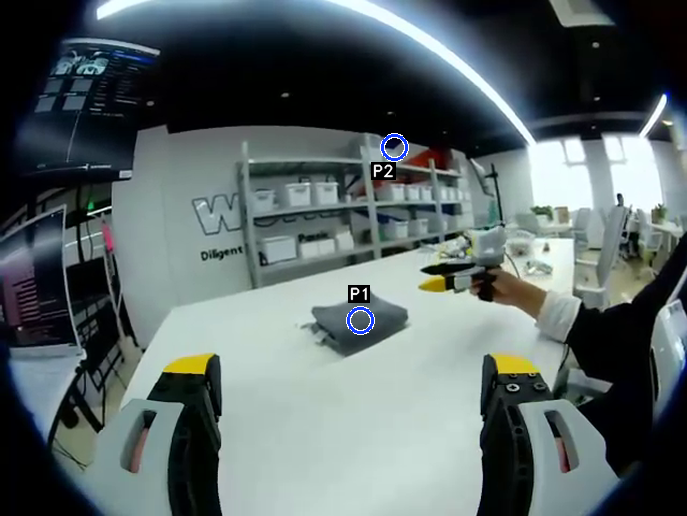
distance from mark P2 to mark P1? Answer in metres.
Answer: roughly 4.26 m
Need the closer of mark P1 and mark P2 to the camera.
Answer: mark P1
